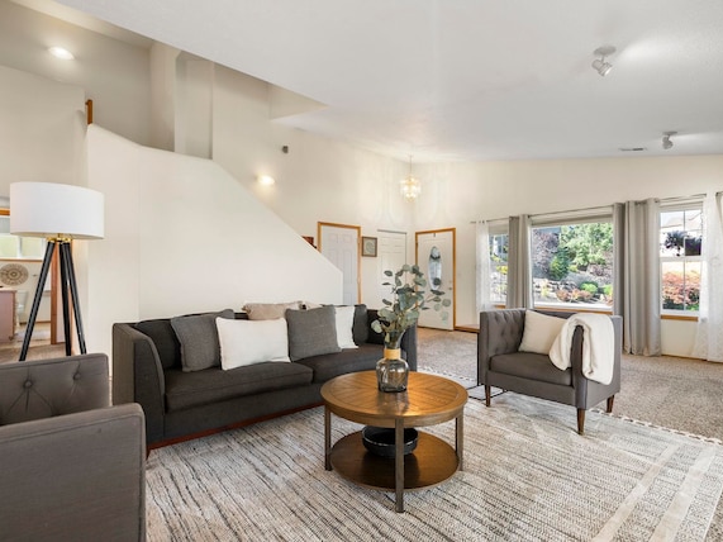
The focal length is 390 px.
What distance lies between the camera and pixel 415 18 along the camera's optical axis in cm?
257

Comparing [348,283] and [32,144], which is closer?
[32,144]

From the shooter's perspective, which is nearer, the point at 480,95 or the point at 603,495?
the point at 603,495

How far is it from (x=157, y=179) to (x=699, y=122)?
523 cm

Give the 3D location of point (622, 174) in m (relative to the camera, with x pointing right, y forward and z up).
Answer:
(3.72, 5.58, 1.38)

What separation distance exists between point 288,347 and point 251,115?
13.3 ft

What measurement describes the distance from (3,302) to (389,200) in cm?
660

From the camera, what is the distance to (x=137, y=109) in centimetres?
589

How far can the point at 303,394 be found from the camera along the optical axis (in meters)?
2.88

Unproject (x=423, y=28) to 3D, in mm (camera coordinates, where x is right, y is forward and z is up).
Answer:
(426, 2675, 1676)

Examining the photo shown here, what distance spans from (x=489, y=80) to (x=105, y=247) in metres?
3.83

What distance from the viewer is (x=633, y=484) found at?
6.85ft

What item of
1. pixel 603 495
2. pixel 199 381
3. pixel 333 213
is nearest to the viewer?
pixel 603 495

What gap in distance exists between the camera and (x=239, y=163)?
18.4 feet

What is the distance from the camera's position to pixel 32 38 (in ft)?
17.1

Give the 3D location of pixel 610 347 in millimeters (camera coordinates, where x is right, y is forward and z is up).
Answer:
(1836, 2879, -565)

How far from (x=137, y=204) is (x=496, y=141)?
429cm

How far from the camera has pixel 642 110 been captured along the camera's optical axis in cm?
348

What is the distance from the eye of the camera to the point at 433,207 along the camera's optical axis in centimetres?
782

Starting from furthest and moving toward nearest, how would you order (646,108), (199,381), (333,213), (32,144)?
1. (333,213)
2. (32,144)
3. (646,108)
4. (199,381)

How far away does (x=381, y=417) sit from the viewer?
186cm

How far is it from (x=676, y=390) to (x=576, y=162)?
3.60 metres

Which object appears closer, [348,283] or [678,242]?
[678,242]
